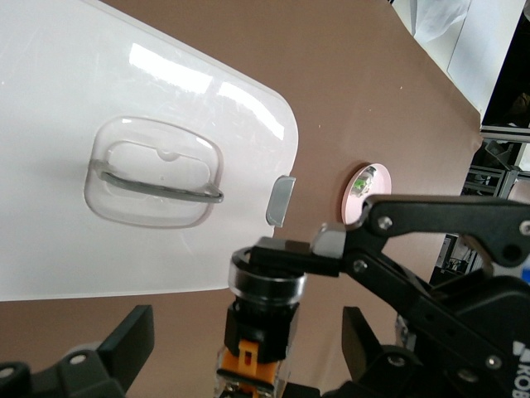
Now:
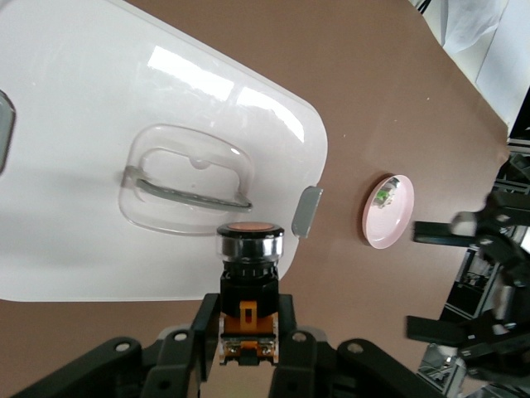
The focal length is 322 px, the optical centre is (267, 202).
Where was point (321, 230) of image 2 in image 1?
[300, 220]
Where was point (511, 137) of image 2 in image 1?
[483, 124]
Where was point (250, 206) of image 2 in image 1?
[221, 196]
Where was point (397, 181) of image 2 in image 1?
[373, 169]
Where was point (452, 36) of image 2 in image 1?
[422, 25]
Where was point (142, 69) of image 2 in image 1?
[101, 60]
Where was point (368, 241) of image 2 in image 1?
hidden
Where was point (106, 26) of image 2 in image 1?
[60, 16]
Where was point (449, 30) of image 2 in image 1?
[419, 19]
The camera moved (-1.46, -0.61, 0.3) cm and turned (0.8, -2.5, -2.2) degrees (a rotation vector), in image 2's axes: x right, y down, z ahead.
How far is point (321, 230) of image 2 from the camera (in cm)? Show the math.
Match in image 1: (300, 220)
Lens distortion: small
With the camera's turn undone = (300, 220) rotated by (-0.8, 2.5, 2.2) degrees = (313, 226)
Shift in x = 313 - 321 = -8 px, too small to triangulate
Depth ≈ 65.3 cm
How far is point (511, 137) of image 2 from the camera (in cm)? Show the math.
Match in image 1: (483, 124)
Lens distortion: small
With the camera's turn undone = (483, 124) rotated by (-0.8, 2.5, 2.2) degrees = (506, 135)
Shift in x = 506 - 511 = -5 px, too small to triangulate
Depth ≈ 112.0 cm
